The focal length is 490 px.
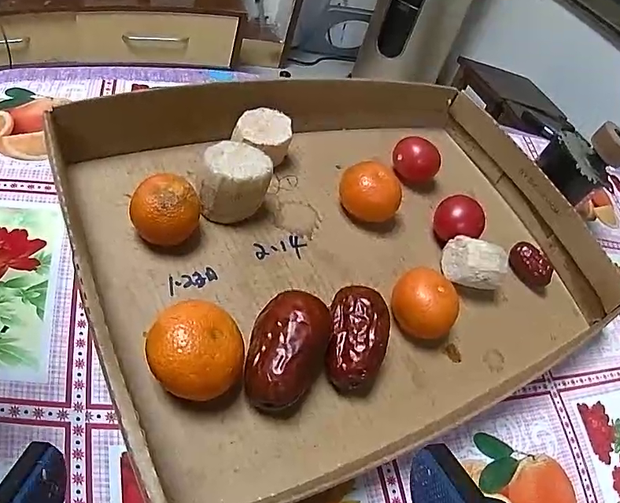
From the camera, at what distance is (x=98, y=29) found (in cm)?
147.6

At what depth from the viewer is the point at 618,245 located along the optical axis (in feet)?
1.298

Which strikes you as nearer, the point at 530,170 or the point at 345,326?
the point at 345,326

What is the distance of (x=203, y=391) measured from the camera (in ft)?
0.520

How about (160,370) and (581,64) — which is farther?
(581,64)

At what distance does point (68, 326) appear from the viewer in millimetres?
180

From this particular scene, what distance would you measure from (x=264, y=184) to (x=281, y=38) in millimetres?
2018

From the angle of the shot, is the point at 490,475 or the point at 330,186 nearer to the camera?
the point at 490,475

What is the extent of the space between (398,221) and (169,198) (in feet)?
0.449

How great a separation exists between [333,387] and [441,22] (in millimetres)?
1961

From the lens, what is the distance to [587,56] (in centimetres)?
140.7

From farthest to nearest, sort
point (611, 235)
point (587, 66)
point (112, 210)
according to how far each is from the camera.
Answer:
point (587, 66)
point (611, 235)
point (112, 210)

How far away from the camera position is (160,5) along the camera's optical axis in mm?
1521

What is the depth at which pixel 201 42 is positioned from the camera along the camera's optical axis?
5.377 ft

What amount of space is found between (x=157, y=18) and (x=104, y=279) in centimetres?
163.2

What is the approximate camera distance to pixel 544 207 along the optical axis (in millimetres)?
317

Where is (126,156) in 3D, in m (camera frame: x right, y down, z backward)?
(-0.099, -0.055, -0.252)

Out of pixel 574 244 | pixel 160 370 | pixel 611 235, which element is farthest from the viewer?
pixel 611 235

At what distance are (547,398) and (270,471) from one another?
0.545ft

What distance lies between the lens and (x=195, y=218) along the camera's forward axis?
210 millimetres

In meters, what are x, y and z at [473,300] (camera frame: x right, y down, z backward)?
(0.092, 0.025, -0.261)

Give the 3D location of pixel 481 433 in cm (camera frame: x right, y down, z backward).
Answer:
(8.5, 8.4, -21.1)

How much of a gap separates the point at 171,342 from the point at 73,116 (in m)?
0.140
